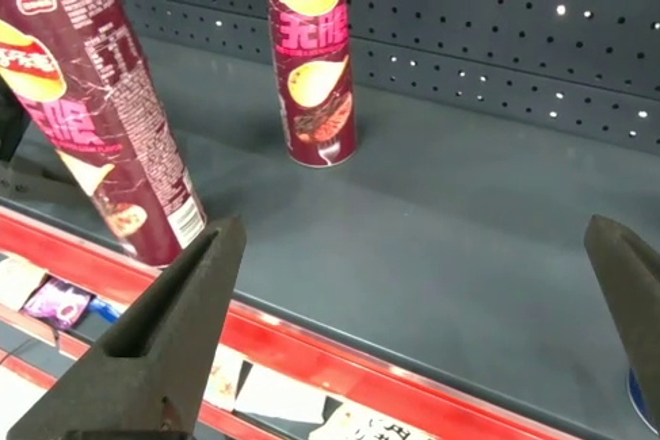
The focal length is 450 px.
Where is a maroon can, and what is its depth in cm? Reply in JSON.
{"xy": [60, 46], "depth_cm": 19.1}
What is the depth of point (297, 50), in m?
0.317
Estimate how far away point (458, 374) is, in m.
0.276
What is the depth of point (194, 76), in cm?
51.9
